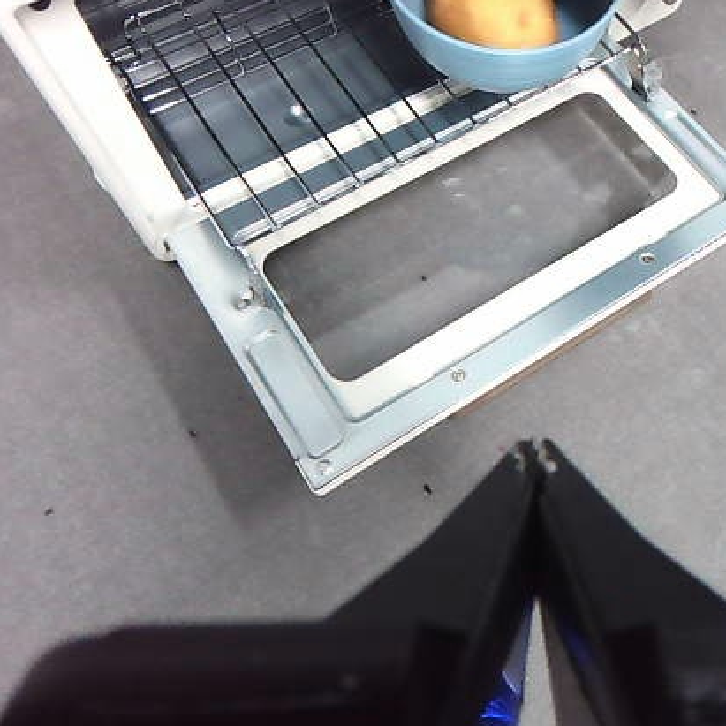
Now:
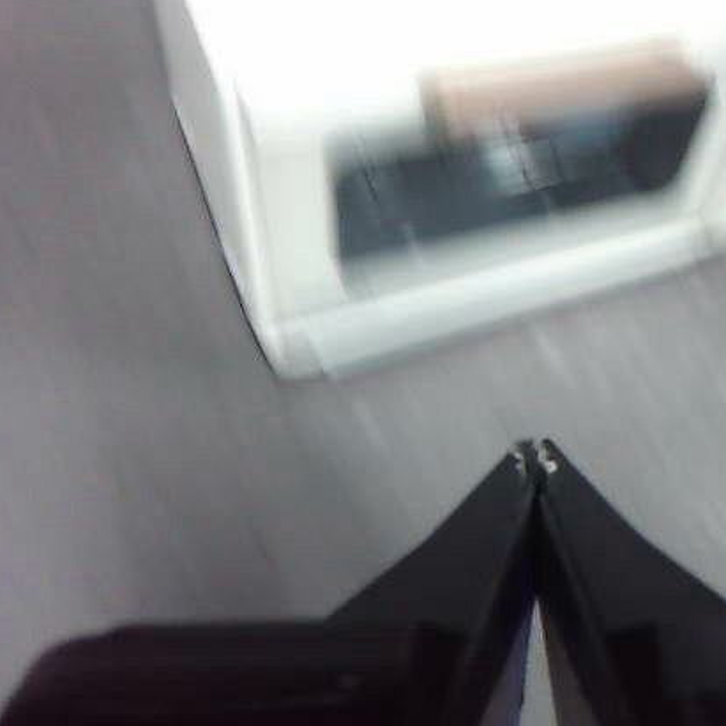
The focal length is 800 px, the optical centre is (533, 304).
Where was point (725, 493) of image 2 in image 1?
[653, 307]
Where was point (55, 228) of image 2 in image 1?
out of view
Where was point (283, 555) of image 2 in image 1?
[229, 454]
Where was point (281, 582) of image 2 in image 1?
[233, 478]
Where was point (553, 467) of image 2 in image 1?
on the gripper
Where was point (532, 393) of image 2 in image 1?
[448, 245]
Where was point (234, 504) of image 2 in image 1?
[170, 415]
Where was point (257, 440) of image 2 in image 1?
[179, 349]
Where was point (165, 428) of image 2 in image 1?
[85, 355]
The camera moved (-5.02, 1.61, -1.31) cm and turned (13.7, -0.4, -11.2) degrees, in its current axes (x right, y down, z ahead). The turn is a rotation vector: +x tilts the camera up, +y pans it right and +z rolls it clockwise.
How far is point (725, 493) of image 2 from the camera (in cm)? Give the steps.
Same point in image 1: (653, 307)
Lens distortion: small
With the camera's turn undone = (653, 307) rotated by (-13.7, 0.4, 11.2) degrees = (641, 526)
Disparity in x = 641 - 725 = -84 px
Pixels from centre = 641 - 533 = 108 px
Depth = (focal length · move right - pixels from centre · move ahead) / disparity = (800 · (-5.02) - 108 · (-1.31)) / (-84) = (-4016 - (-141.48)) / (-84) = -3874.52 / (-84) = 46.1 cm
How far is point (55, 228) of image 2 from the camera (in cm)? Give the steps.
Same point in image 1: out of view, so can't triangulate
Depth ≈ 51.4 cm
